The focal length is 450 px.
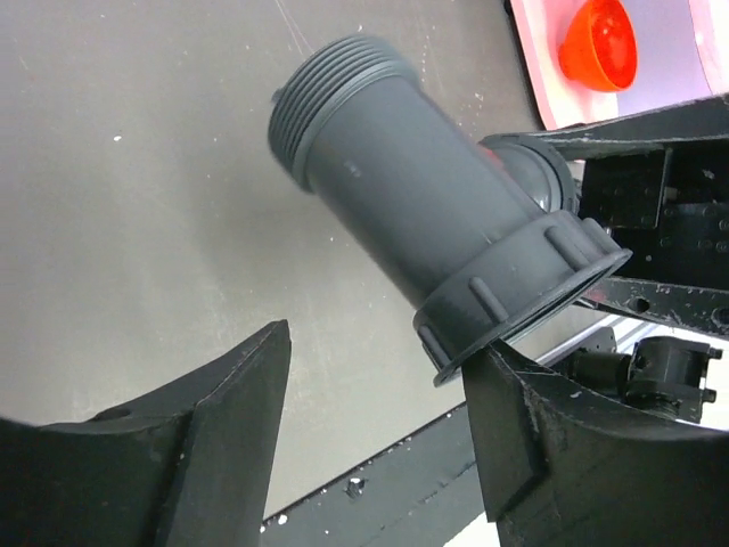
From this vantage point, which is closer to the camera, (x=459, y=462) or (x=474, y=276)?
(x=474, y=276)

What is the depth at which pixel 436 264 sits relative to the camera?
0.415 ft

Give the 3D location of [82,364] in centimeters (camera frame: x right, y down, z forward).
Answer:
(-17.4, 5.4, 26.7)

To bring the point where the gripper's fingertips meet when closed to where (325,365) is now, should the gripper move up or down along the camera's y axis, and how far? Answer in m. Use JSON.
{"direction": "down", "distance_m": 0.055}

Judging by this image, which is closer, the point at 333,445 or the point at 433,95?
the point at 333,445

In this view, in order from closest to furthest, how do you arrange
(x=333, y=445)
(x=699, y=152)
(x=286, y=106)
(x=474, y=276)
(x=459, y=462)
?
(x=474, y=276) < (x=286, y=106) < (x=699, y=152) < (x=333, y=445) < (x=459, y=462)

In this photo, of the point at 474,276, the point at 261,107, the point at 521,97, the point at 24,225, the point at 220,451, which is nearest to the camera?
the point at 220,451

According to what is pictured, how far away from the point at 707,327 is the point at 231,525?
8.26 inches

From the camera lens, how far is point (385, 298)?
15.97 inches

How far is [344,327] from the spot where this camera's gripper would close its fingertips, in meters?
0.23

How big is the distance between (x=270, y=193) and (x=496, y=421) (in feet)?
0.92

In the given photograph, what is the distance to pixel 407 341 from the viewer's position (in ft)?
1.37

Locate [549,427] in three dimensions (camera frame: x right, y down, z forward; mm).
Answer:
(29, 25, 72)

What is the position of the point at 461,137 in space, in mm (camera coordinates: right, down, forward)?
(28, -42, 136)

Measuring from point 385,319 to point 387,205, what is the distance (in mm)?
282

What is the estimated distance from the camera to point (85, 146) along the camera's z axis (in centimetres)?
27.3

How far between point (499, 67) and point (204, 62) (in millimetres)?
351

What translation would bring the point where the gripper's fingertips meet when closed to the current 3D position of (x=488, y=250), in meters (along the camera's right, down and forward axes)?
(0.030, -0.025, -0.033)

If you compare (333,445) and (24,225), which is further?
(333,445)

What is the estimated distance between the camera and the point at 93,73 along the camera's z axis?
0.28 meters

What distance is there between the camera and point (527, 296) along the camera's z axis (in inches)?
4.41

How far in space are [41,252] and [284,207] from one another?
0.16 metres

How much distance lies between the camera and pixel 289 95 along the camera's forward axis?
0.14m

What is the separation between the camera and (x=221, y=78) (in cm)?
32.6

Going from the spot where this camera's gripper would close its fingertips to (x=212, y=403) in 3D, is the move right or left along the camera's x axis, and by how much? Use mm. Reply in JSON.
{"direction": "left", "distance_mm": 31}

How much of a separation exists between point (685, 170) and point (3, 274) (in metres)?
0.37

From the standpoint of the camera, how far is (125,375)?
0.28 meters
